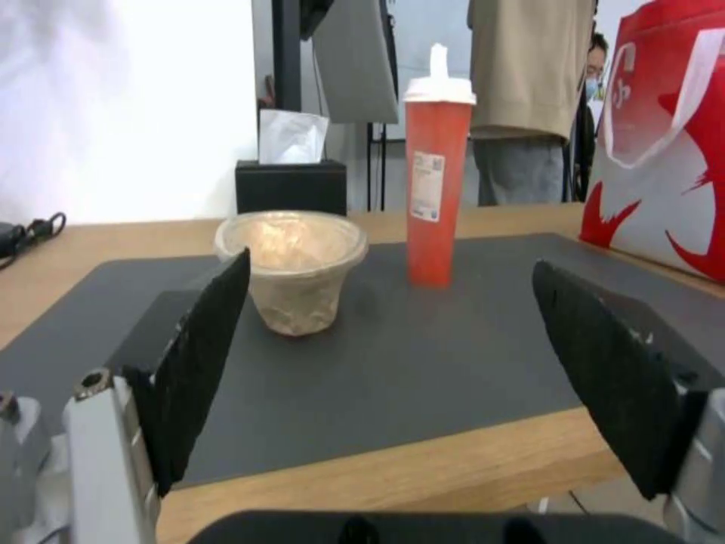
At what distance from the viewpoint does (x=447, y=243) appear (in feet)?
1.480

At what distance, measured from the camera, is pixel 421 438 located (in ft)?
0.822

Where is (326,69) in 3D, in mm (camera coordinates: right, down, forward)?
(-185, -816, 1944)

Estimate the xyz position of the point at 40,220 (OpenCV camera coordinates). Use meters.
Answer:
(-0.549, -0.068, 0.618)

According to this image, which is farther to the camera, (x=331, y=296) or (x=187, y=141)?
(x=187, y=141)

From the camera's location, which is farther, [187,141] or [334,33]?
[334,33]

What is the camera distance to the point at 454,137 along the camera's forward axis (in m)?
0.413

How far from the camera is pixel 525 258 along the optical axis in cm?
56.8

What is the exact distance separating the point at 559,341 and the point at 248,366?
0.876ft

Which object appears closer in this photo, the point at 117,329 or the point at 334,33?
the point at 117,329

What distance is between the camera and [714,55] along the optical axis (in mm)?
429

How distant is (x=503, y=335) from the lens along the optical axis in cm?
36.8

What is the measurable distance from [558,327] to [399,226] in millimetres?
638

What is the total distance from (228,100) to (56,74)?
299 millimetres

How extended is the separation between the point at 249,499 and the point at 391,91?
1762 mm

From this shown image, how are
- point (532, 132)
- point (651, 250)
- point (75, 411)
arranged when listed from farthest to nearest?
point (532, 132), point (651, 250), point (75, 411)

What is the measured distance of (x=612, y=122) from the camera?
1.887 feet

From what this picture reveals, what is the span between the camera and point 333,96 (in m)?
2.012

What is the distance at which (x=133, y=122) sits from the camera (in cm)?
70.7

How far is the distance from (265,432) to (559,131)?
1.180 m

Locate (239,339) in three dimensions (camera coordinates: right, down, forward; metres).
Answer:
(-0.118, 0.048, 0.354)

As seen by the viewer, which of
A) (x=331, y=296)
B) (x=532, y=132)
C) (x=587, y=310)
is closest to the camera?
(x=587, y=310)

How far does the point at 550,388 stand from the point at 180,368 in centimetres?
29.4
